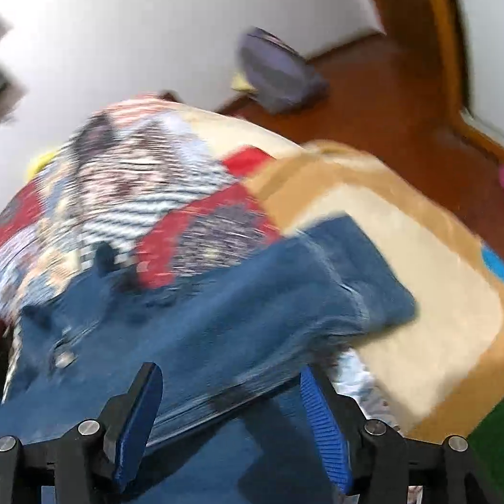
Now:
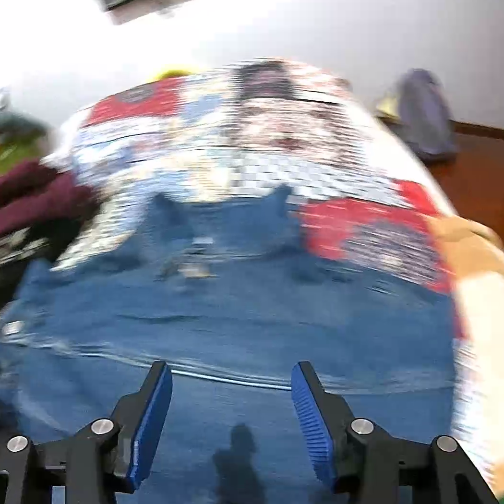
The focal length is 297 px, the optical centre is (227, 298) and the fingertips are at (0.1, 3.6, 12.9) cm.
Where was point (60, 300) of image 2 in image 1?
out of view
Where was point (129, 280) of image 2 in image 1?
[34, 389]
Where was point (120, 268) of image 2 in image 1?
[29, 381]
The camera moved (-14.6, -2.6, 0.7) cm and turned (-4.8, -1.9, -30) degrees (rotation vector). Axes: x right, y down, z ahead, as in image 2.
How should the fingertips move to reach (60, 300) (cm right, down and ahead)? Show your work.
Same point in image 1: out of view, so can't triangulate
Estimated depth ≈ 30.2 cm
Right of the camera ≈ -19.2 cm
Down from the camera ≈ 0.3 cm
From the fingertips = (right, down, depth) - fingertips = (-19.2, 0.3, 30.2) - (0.1, 3.6, 12.9) = (-19.3, -3.3, 17.3) cm
Between the fingers? no
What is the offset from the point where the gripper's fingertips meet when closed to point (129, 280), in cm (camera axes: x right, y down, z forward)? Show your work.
Same point in image 1: (34, 389)
Lens distortion: too large to triangulate
Estimated depth ≈ 31.1 cm
Right of the camera ≈ -10.7 cm
Down from the camera ≈ -1.9 cm
From the fingertips = (right, down, depth) - fingertips = (-10.7, -1.9, 31.1) - (0.1, 3.6, 12.9) = (-10.8, -5.5, 18.2) cm
Between the fingers? no
